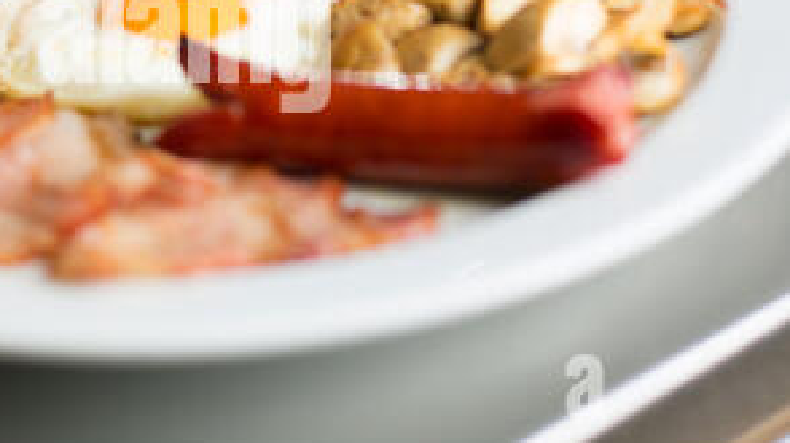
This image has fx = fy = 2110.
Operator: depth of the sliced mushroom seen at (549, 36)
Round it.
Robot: Estimated at 0.42 m.
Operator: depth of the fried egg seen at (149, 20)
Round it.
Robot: Estimated at 0.47 m.
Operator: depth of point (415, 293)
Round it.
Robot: Estimated at 0.37 m.
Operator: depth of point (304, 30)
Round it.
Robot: Estimated at 0.47 m.
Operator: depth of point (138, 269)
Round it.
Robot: Estimated at 0.38 m.
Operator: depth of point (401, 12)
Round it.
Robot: Estimated at 0.44 m.
